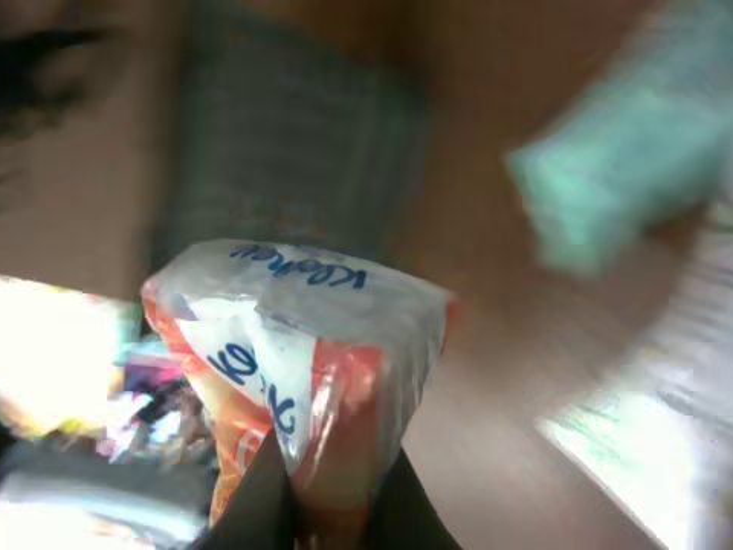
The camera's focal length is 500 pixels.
Need depth of the spot at (277, 141) from the camera. Use centimetres. Tell me briefly. 52.3 cm.
How much more distant than the spot at (678, 515) is the spot at (432, 471)? Use centimetres. Tell me briefly. 19.9 cm.
Need the farther of the spot at (593, 95) and the spot at (590, 475) from the camera. Tell me briefly. Looks like the spot at (593, 95).
Are the camera and the spot at (578, 301) separated by more than 20 cm? True or false? true
